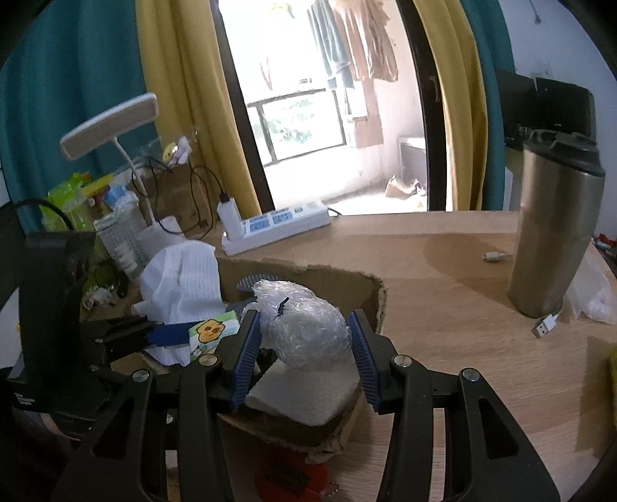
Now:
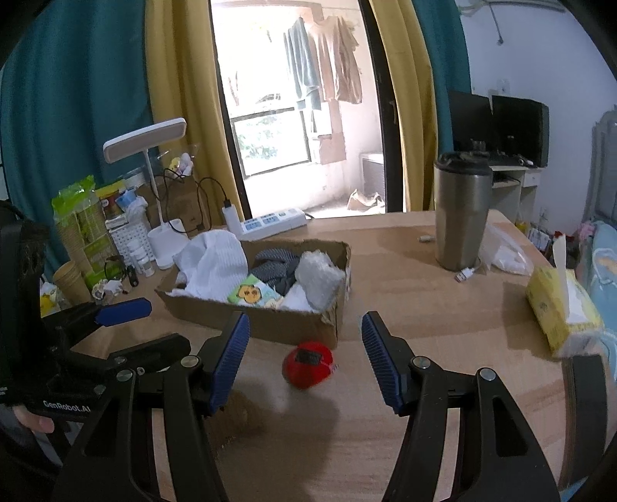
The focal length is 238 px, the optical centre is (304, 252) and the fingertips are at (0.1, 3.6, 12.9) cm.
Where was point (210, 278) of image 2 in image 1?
[172, 313]
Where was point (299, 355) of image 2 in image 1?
[275, 471]
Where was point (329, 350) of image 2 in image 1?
[324, 468]
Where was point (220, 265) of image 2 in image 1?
[184, 298]
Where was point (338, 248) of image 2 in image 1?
[365, 285]
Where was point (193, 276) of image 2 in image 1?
[149, 310]
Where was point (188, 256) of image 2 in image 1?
[149, 282]
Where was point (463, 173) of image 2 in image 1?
[570, 165]
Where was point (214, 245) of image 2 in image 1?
[178, 270]
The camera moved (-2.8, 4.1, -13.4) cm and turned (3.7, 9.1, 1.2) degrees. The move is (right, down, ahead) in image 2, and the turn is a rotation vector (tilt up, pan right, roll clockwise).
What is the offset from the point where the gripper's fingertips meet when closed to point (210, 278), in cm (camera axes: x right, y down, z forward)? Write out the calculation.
Match in image 1: (172, 313)
Lens distortion: too large to triangulate
Depth by eye ≈ 31.2 cm
Right of the camera ≈ -13.2 cm
Down from the camera ≈ 3.6 cm
Offset = (right, down, depth) - fingertips = (-13.2, 3.6, 31.2) - (0.1, 3.6, 12.9) = (-13.3, 0.0, 18.3) cm
Would closing now pinch that exact spot? no
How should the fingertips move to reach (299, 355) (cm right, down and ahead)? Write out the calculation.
Match in image 1: (275, 471)
Lens distortion: too large to triangulate
Depth by eye ≈ 22.0 cm
Right of the camera ≈ -0.5 cm
Down from the camera ≈ 10.1 cm
Offset = (right, down, depth) - fingertips = (-0.5, 10.1, 22.0) - (0.1, 3.6, 12.9) = (-0.6, 6.5, 9.1) cm
Would closing now pinch that exact spot? no
